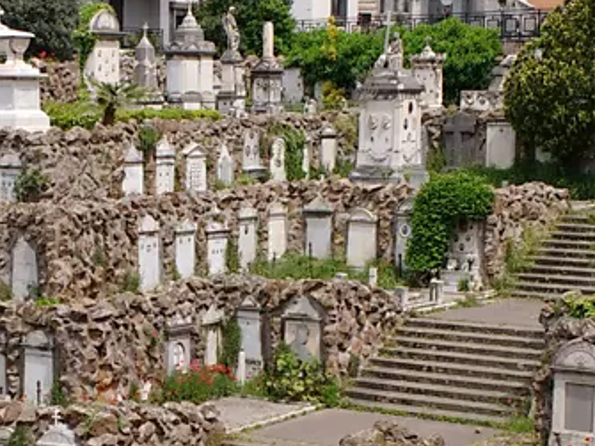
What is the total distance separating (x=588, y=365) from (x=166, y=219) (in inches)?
301

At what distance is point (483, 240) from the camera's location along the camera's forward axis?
90.8 feet

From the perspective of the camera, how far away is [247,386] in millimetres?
23982

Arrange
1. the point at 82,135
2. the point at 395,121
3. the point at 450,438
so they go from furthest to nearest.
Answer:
1. the point at 395,121
2. the point at 82,135
3. the point at 450,438

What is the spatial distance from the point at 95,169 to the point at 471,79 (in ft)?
52.7

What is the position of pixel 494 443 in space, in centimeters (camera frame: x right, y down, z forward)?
(246, 278, 2102)

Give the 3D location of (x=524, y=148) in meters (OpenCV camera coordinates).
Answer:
(4.47, -1.47, 33.48)

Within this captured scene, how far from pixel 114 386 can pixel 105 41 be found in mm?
18083

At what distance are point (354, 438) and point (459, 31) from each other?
24.3 m

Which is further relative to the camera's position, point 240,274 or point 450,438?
point 240,274

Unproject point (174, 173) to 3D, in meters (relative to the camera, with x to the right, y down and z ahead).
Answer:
(-2.08, -0.84, 27.79)

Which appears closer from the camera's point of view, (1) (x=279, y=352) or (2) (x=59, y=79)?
(1) (x=279, y=352)

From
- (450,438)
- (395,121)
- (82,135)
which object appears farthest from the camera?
(395,121)

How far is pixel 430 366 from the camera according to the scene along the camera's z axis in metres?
23.8

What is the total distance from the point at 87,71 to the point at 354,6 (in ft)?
47.2

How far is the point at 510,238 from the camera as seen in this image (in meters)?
28.2

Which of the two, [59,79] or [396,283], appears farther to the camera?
[59,79]

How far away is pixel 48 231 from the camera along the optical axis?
23.8 metres

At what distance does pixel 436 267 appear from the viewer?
27826mm

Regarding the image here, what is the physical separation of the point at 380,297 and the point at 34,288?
16.9 ft

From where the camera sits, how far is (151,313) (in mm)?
23108

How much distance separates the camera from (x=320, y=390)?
23.5 metres

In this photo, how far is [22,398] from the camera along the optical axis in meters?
22.5
